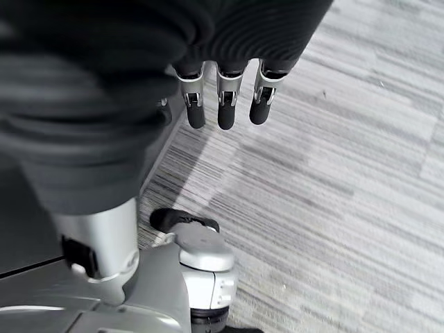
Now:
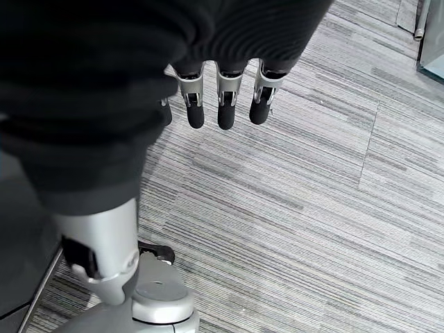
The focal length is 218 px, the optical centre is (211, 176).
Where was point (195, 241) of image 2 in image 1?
[239, 217]
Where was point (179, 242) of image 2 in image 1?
[223, 217]
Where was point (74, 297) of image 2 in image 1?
hidden
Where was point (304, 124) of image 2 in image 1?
[360, 107]
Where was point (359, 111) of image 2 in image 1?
[425, 94]
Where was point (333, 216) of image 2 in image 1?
[387, 204]
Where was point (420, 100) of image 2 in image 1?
out of view
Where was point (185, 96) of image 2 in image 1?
on the gripper
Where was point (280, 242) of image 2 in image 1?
[326, 226]
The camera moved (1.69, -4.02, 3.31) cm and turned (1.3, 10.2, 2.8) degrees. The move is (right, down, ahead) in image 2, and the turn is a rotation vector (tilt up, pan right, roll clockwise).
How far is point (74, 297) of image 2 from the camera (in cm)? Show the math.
Same point in image 1: hidden, so can't triangulate
Depth by eye ≈ 48.8 cm
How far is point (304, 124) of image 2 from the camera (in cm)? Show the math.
Same point in image 1: (360, 107)
Lens distortion: small
Without the rotation = (360, 107) rotated by (-1.3, -10.2, -2.8) degrees = (305, 113)
Parallax in y = 113 - 124 = -11 px
Pixels from centre = 113 - 176 = -63 px
Depth = (focal length * move down - pixels from centre * move ahead) / parallax = (218 * (-4.02) - (-63) * 3.31) / (-11) = (-876.36 - (-208.53)) / (-11) = -667.83 / (-11) = 60.7 cm
